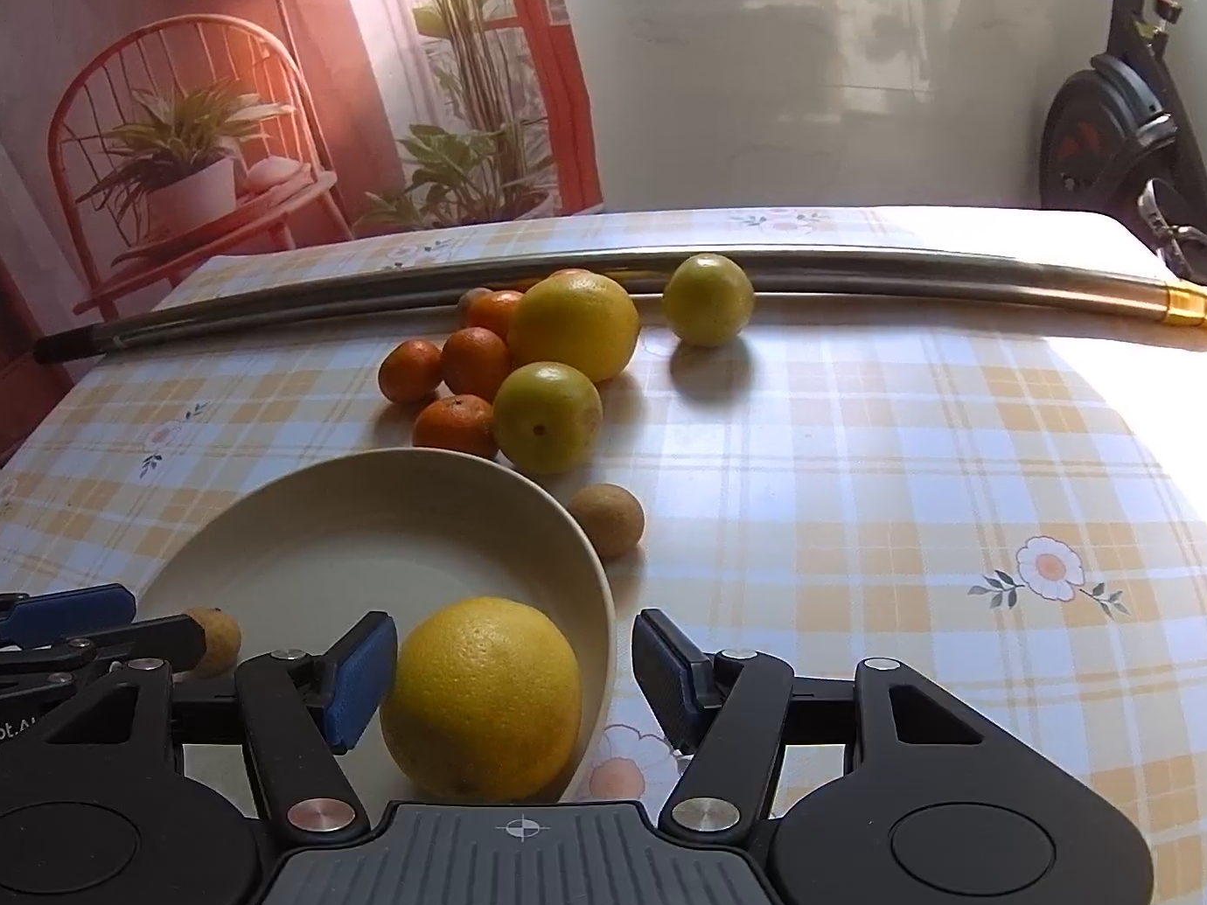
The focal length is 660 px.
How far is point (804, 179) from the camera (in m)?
1.24
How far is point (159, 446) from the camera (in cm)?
37.6
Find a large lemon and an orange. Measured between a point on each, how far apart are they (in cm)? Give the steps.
Large lemon: pixel (576, 318), depth ≈ 28.7 cm
Orange: pixel (455, 421), depth ≈ 27.4 cm
Gap in the image plane ≈ 7.1 cm
Depth gap = 28.7 - 27.4 = 1.3 cm
Distance = √(gap in the image plane² + depth gap²) = √(7.1² + 1.3²) = 7.2 cm
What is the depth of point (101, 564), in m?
0.30
